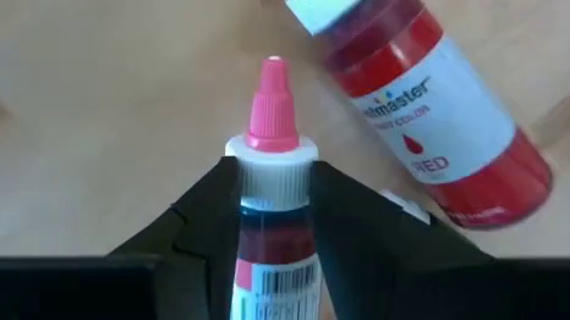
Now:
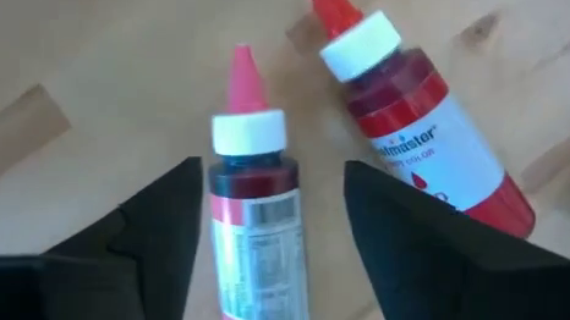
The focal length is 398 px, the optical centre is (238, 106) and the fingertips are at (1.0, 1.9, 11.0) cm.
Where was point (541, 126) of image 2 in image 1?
[555, 68]
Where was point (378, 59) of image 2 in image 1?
[353, 1]
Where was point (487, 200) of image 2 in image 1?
[496, 161]
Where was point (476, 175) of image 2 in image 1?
[481, 132]
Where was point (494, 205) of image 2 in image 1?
[504, 165]
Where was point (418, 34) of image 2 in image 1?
out of view
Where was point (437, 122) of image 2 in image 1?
[430, 73]
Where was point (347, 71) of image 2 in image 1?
[319, 19]
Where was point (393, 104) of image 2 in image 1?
[374, 54]
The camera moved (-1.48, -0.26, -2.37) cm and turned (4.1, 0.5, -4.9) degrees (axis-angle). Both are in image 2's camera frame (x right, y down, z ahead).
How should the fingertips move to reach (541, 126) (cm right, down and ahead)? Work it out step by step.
In image 1: (555, 68)
Lens distortion: small
Corrected for the turn = (555, 68) rotated by (-4.1, -0.5, 4.9) degrees = (550, 124)
Disparity in x = 550 - 541 = 9 px, too small to triangulate
Depth ~ 16.7 cm
Right of the camera ~ 12.9 cm
Down from the camera ~ 0.9 cm
From the fingertips = (right, down, depth) - fingertips = (12.9, 0.9, 16.7) - (1.0, 1.9, 11.0) = (11.9, -1.0, 5.7) cm
Would the fingertips close on that exact spot? no
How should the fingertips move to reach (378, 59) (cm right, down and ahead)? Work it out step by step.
In image 1: (353, 1)
Lens distortion: small
Corrected for the turn = (353, 1) rotated by (-4.1, -0.5, 4.9) degrees = (355, 41)
Disparity in x = 355 - 378 = -23 px
Pixels from centre = 355 - 238 = 117 px
Depth = (focal length * move right - pixels from centre * move ahead) / disparity = (398 * (-1.48) - 117 * (-2.37)) / (-23) = (-589.04 - (-277.29)) / (-23) = -311.75 / (-23) = 13.6 cm
Right of the camera = (x - centre x) * depth / focal length = (378 - 238) * 13.6 / 398 = 4.8 cm
Down from the camera = (y - centre y) * depth / focal length = (59 - 106) * 13.6 / 398 = -1.6 cm
From the fingertips = (right, down, depth) - fingertips = (4.8, -1.6, 13.6) - (1.0, 1.9, 11.0) = (3.8, -3.5, 2.6) cm
Would the fingertips close on that exact spot? no
